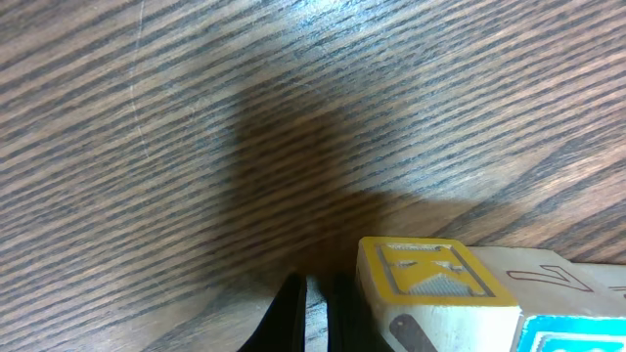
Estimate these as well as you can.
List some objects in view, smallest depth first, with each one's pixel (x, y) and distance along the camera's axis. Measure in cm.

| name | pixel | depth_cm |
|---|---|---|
| wooden alphabet block | [422, 294] | 6.8 |
| wooden alphabet block | [563, 308] | 7.0 |

